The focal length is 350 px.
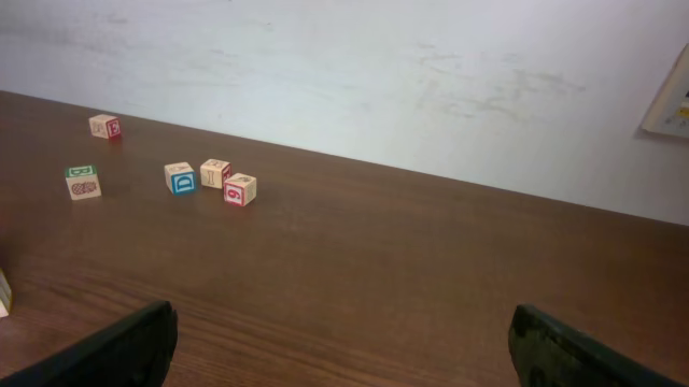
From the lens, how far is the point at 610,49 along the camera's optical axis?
19.34 inches

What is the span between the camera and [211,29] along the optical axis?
586 millimetres

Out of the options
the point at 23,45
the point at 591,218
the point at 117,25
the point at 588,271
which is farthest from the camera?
the point at 23,45

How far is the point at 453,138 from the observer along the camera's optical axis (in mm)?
593

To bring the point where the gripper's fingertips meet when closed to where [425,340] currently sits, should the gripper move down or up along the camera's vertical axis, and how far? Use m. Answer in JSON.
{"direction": "down", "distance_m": 0.097}

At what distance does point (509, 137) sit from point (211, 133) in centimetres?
53.2

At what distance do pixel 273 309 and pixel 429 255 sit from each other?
7.79 inches

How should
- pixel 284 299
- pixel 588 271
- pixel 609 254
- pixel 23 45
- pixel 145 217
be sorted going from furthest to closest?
pixel 23 45, pixel 609 254, pixel 588 271, pixel 145 217, pixel 284 299

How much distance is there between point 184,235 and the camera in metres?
0.39

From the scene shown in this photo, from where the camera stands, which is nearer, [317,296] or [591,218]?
[317,296]

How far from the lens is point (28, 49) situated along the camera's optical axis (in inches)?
26.29

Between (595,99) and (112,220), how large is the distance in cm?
68.2

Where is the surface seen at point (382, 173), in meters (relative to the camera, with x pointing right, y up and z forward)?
(0.072, 0.033, 0.607)

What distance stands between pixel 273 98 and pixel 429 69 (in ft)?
0.88

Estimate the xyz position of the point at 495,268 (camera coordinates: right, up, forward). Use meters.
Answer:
(0.184, -0.091, 0.416)

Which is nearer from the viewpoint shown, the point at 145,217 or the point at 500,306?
the point at 500,306

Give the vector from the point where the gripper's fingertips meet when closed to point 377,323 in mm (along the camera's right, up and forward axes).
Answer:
(33, -85, 224)

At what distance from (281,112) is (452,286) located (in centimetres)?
42.1

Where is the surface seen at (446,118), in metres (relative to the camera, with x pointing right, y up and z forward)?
(0.174, 0.123, 0.580)

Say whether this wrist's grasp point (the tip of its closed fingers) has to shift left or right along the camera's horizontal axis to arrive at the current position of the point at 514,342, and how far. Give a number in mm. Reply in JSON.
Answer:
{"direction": "right", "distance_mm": 46}

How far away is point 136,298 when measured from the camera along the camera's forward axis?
0.31 meters

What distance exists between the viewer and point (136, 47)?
625 millimetres

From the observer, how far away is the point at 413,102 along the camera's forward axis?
1.895 feet

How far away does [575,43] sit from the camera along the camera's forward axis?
0.50 meters

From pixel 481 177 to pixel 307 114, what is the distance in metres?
0.33

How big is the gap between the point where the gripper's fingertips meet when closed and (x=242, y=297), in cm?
25.4
